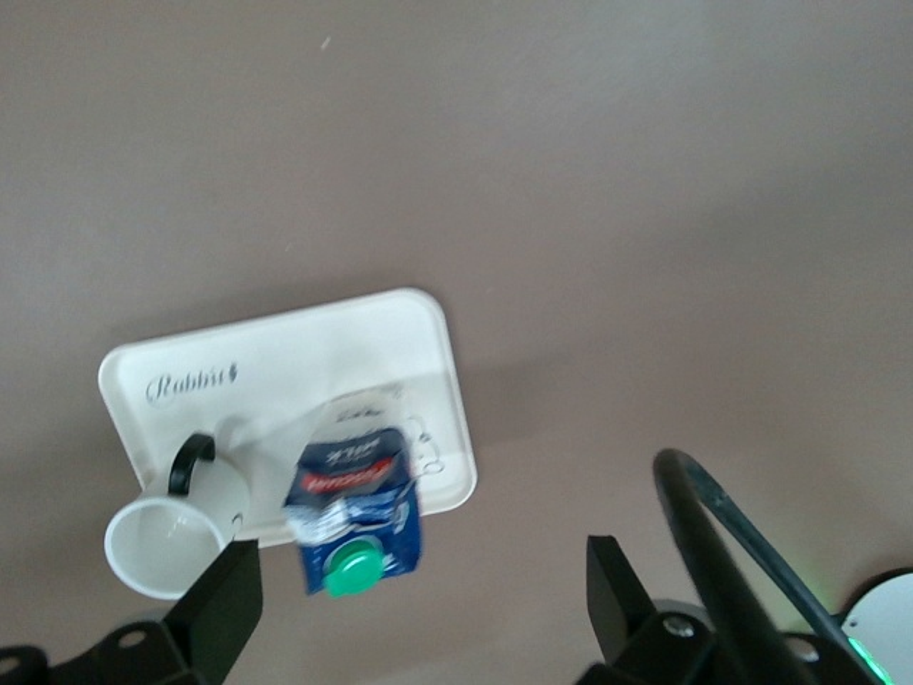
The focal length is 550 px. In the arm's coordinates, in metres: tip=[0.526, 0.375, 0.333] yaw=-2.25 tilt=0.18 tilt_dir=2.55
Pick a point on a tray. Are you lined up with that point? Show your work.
Tray: pixel (248, 384)
Spot straight below the gripper: (436, 301)
Error right in the picture ~ -0.170 m
Error up in the picture ~ -0.073 m
Picture right, in the arm's axes = (cos(yaw), sin(yaw)) = (cos(-2.25), sin(-2.25)) = (-0.628, -0.778)
Picture up, in the arm's axes = (-sin(yaw), cos(yaw)) = (0.778, -0.628)
Move = error right * picture right + error up * picture up = -0.170 * (-0.628, -0.778) + (-0.073) * (0.778, -0.628) = (0.050, 0.178) m
Goal = tip + move = (0.526, 0.375) + (0.050, 0.178) = (0.576, 0.553) m
Length of the move = sqrt(0.050**2 + 0.178**2) = 0.185 m
Lined up (within 0.02 m)? 0.185 >= 0.02, so no
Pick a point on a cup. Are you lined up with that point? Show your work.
Cup: pixel (173, 531)
Spot straight below the gripper: (436, 301)
Error right in the picture ~ -0.244 m
Error up in the picture ~ -0.202 m
Picture right, in the arm's axes = (cos(yaw), sin(yaw)) = (cos(-2.25), sin(-2.25)) = (-0.628, -0.778)
Picture up, in the arm's axes = (-sin(yaw), cos(yaw)) = (0.778, -0.628)
Move = error right * picture right + error up * picture up = -0.244 * (-0.628, -0.778) + (-0.202) * (0.778, -0.628) = (-0.004, 0.317) m
Goal = tip + move = (0.526, 0.375) + (-0.004, 0.317) = (0.522, 0.692) m
Length of the move = sqrt((-0.004)**2 + 0.317**2) = 0.317 m
Lined up (within 0.02 m)? 0.317 >= 0.02, so no
